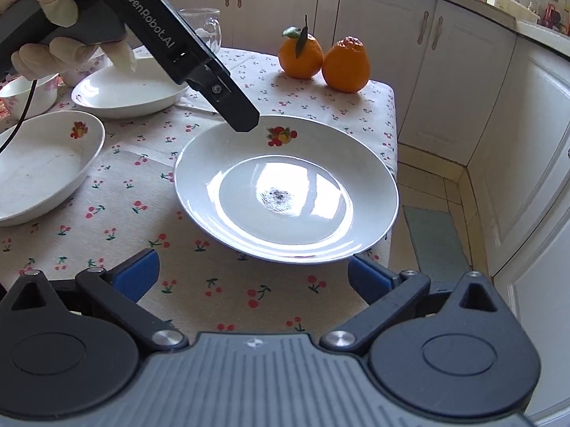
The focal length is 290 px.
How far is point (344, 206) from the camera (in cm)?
23.4
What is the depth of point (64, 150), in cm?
27.1
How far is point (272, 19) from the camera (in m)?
1.095
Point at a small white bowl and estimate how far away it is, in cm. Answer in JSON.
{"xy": [44, 92], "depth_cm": 32.1}
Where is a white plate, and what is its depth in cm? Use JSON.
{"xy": [292, 189], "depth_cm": 24.7}
